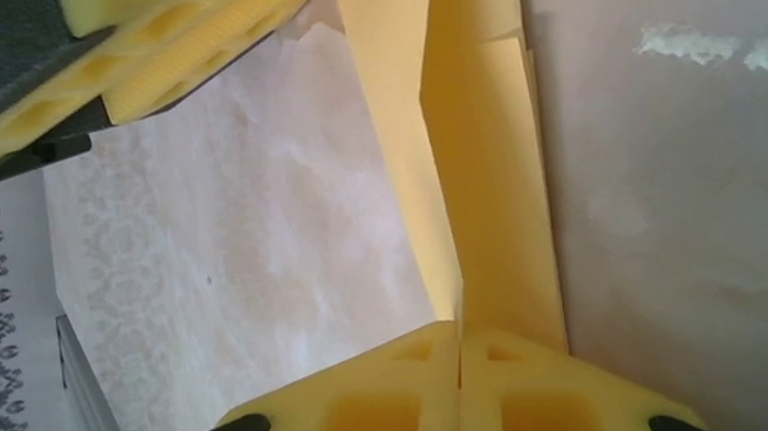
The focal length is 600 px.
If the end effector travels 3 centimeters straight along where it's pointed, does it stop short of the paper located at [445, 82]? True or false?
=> false
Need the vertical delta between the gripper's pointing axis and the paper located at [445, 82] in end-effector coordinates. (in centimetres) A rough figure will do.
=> 4 centimeters up
